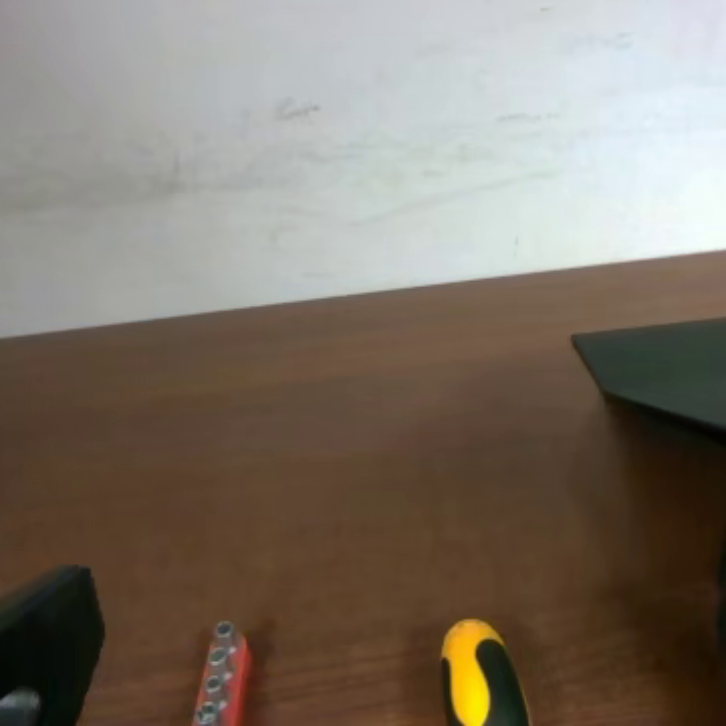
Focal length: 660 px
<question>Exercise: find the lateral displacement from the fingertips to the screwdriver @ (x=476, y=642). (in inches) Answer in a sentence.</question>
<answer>The side offset from the fingertips to the screwdriver @ (x=476, y=642) works out to 1.0 in right.</answer>
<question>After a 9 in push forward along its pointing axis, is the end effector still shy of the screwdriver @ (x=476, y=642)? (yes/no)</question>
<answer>no</answer>
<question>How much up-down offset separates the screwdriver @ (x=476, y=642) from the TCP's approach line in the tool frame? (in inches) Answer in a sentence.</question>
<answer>In the gripper's frame, the screwdriver @ (x=476, y=642) sits relative to its pointing line, up or down, at 5.3 in down.</answer>
